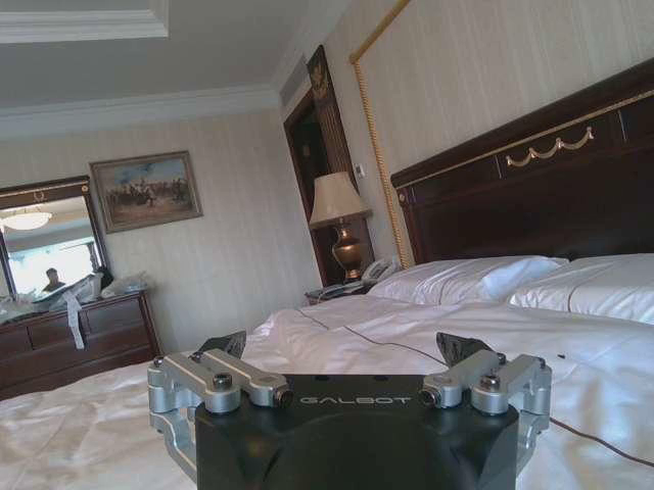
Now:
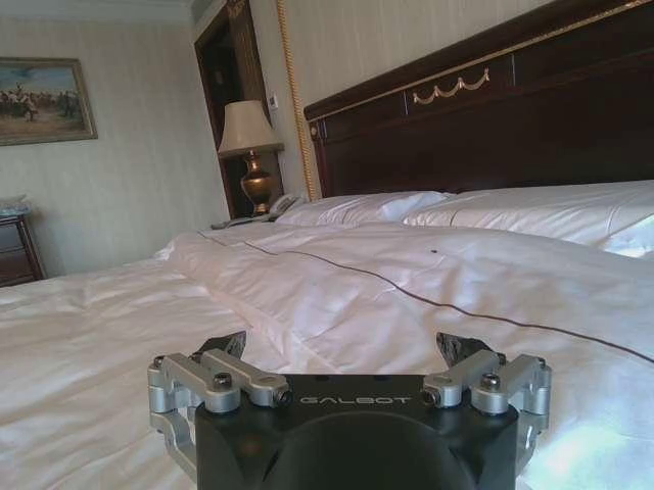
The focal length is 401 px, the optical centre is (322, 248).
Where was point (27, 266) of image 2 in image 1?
[145, 336]
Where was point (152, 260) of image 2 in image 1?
[255, 336]
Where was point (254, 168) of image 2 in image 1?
[345, 236]
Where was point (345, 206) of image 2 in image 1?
[442, 276]
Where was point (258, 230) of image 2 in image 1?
[354, 306]
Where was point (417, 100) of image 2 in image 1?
[511, 163]
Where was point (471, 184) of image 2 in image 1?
[584, 247]
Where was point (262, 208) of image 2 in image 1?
[353, 274]
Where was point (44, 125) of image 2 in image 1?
[160, 208]
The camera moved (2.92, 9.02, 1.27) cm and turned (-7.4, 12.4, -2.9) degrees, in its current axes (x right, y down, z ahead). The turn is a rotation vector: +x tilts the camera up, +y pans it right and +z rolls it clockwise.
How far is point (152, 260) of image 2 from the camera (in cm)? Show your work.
Match in image 1: (255, 336)
Lens distortion: small
Corrected for the turn = (255, 336) rotated by (7.4, -12.4, 2.9) degrees = (160, 281)
Shift in y = 281 - 260 = 21 px
Pixels from centre = 281 - 248 = 33 px
Depth = (focal length × move down - pixels from centre × move ahead) / shift = (401 × 9.02 - 33 × 1.27) / 21 = (3617.02 - 41.91) / 21 = 3575.11 / 21 = 170.2 cm
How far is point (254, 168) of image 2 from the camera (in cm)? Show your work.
Match in image 1: (345, 236)
Lens distortion: small
Corrected for the turn = (345, 236) rotated by (7.4, -12.4, 2.9) degrees = (259, 182)
Shift in y = 182 - 168 = 14 px
Pixels from centre = 182 - 248 = -66 px
Depth = (focal length × move down - pixels from centre × move ahead) / shift = (401 × 9.02 - (-66) × 1.27) / 14 = (3617.02 - (-83.82)) / 14 = 3700.84 / 14 = 264.3 cm
